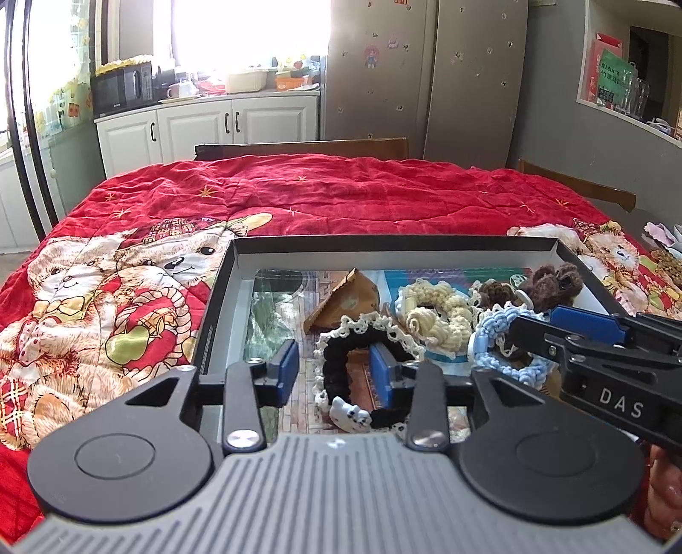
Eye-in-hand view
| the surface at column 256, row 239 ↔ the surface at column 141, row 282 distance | 11.8 cm |
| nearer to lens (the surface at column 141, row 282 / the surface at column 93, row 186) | the surface at column 141, row 282 |
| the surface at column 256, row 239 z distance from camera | 23.9 cm |
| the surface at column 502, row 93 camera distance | 114.3 cm |
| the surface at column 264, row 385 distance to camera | 9.6 cm |
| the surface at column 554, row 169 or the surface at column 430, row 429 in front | the surface at column 430, row 429 |
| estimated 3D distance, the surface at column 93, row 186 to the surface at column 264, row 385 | 219.3 cm |
